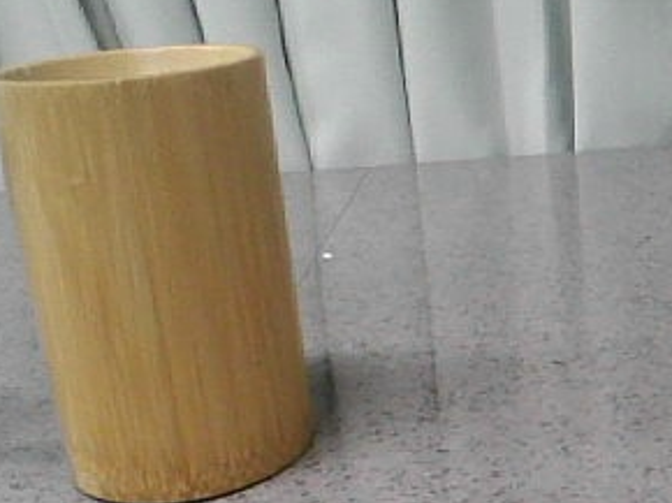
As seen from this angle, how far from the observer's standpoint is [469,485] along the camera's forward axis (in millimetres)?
344

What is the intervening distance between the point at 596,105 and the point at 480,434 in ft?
1.370

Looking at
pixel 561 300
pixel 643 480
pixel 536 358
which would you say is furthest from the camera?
pixel 561 300

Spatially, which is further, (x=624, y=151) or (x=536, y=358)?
(x=624, y=151)

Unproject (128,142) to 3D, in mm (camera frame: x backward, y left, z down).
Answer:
(-325, 56, -29)

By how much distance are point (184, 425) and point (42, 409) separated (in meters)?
0.119

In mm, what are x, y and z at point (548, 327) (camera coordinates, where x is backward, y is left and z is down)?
(-461, -87, 31)

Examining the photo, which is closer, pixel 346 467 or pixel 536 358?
pixel 346 467

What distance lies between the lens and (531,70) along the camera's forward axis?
748 mm

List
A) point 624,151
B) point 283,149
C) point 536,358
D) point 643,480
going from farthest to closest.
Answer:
point 283,149 → point 624,151 → point 536,358 → point 643,480

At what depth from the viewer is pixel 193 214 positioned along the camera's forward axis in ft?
1.100

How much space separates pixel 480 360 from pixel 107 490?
151mm

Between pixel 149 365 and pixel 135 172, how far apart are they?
0.057 m

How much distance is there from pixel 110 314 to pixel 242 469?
0.064 meters

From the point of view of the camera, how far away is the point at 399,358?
452 mm

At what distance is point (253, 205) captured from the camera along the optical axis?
34.8cm

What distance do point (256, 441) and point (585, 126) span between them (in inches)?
17.96

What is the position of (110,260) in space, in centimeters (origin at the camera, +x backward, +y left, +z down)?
(-33.5, 6.4, 0.3)

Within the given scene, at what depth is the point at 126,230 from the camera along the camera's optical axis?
332mm

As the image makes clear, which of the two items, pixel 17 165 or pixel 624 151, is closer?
pixel 17 165

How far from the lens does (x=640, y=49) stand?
729mm

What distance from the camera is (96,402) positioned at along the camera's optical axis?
0.352 meters

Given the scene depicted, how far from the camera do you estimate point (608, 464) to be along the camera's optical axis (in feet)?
1.130
